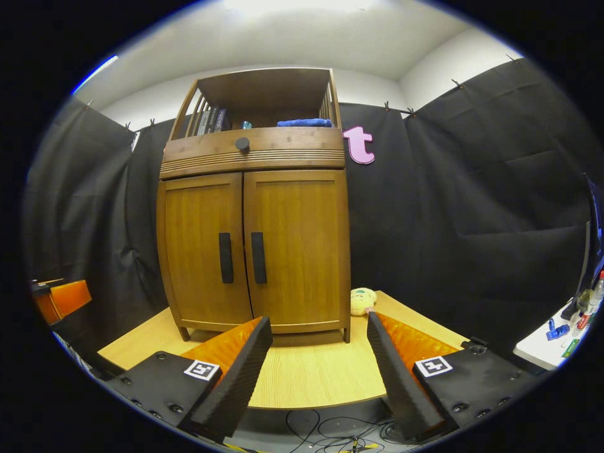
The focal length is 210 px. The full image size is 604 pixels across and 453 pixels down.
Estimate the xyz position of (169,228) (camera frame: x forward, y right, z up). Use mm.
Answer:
(501, -395, -5)

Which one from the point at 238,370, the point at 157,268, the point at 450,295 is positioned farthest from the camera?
the point at 157,268

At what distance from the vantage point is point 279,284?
531 millimetres

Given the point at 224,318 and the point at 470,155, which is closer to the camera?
the point at 224,318

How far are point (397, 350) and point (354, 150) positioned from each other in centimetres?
128.8

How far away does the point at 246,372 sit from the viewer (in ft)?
0.26

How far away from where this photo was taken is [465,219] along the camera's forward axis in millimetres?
794

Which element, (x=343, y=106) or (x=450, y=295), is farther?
(x=343, y=106)

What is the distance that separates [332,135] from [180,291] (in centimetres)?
72.5

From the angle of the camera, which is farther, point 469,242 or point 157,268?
point 157,268

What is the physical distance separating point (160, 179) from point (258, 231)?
38.3 cm

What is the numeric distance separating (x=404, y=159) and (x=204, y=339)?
1.56 meters

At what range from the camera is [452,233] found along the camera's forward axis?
2.902 ft

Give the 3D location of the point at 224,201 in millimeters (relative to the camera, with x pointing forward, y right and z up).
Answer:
(525, -218, 81)

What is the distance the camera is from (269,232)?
20.78 inches

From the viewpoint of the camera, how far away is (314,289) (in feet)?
1.76

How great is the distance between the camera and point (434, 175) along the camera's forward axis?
1.01m

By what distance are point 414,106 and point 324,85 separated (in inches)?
49.35

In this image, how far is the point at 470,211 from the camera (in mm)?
766

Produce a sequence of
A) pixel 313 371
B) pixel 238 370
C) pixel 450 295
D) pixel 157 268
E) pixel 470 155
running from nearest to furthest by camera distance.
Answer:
1. pixel 238 370
2. pixel 313 371
3. pixel 470 155
4. pixel 450 295
5. pixel 157 268

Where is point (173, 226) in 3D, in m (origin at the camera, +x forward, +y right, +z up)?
(0.504, -0.380, 0.001)

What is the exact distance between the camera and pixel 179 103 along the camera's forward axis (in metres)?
1.27

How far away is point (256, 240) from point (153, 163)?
1254 millimetres
